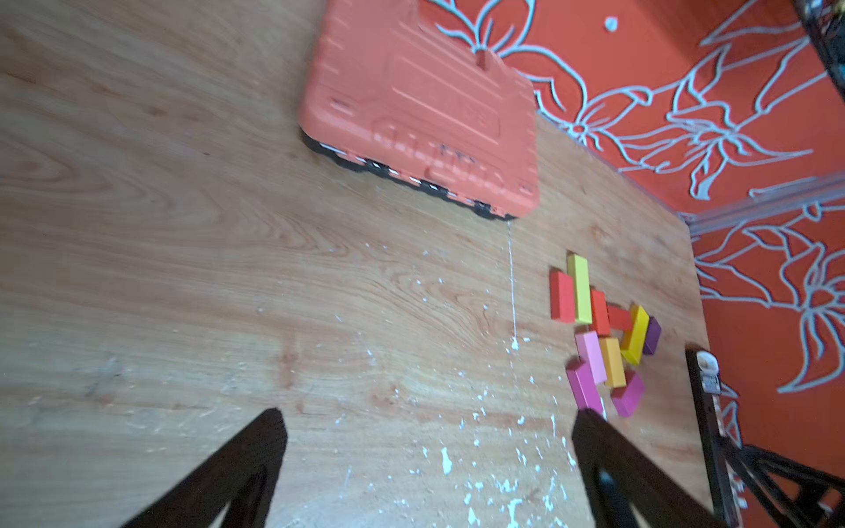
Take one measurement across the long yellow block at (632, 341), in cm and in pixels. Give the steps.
Actual size ≈ 9.2 cm
Edges: (628, 362), (640, 306)
Size in the image = √((640 − 628)² + (362 − 306)²) = 57 px
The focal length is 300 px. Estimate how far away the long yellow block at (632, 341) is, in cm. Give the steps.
Depth = focal length × actual size / size in the image = 300 × 9.2 / 57 = 48.4 cm
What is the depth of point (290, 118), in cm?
27.8
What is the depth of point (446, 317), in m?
0.31
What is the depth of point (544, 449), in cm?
33.3
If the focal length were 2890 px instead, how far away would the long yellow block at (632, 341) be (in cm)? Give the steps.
Depth = focal length × actual size / size in the image = 2890 × 9.2 / 57 = 466.5 cm
